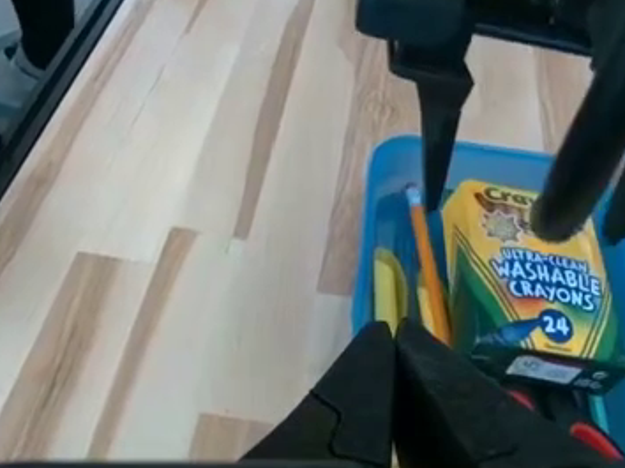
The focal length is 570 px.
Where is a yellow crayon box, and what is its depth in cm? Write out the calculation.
Position in the image: (528, 283)
Opposite edges: (449, 292), (606, 282)
Size in the image = sqrt((606 - 449)^2 + (292 - 282)^2) = 157 px
Real size ≈ 7.3 cm
Depth = focal length * real size / size in the image = 570 * 7.3 / 157 = 26.5 cm
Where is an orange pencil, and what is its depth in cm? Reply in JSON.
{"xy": [429, 272], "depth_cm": 28.8}
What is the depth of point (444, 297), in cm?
27.9
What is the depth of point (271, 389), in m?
0.27
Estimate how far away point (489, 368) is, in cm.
25.0
